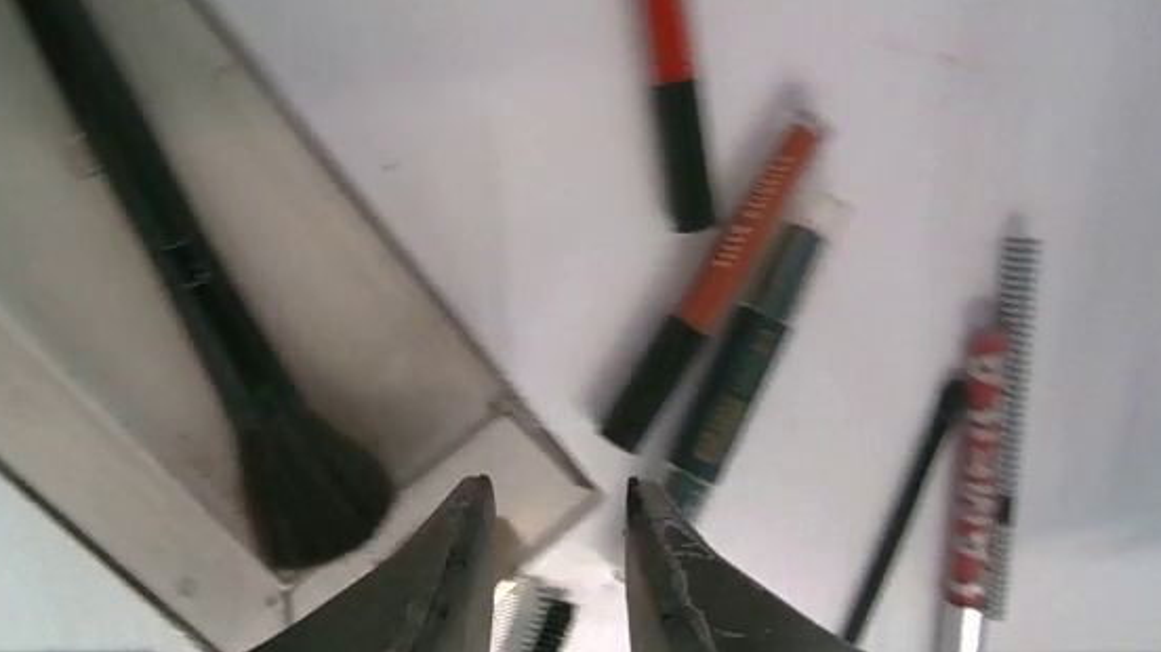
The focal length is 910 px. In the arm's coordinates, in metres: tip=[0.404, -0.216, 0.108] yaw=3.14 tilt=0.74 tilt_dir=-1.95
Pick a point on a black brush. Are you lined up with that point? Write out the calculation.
Black brush: at (177, 280)
Going straight down, the gripper lands at: (448, 385)
Offset right in the image ≈ -0.063 m
Offset up in the image ≈ 0.031 m
Image right, in the arm's axes = (cos(yaw), sin(yaw)) = (cos(3.14), sin(3.14)) = (-1.000, 0.002)
Image up, in the arm's axes = (-sin(yaw), cos(yaw)) = (-0.002, -1.000)
Move = offset right · image right + offset up · image up = -0.063 · (-1.000, 0.002) + 0.031 · (-0.002, -1.000) = (0.063, -0.031) m
Target = tip + move = (0.404, -0.216) + (0.063, -0.031) = (0.467, -0.247) m
Length of the move = √(0.063² + (-0.031)²) = 0.070 m
Lined up (within 0.02 m)? 0.070 ≥ 0.02, so no
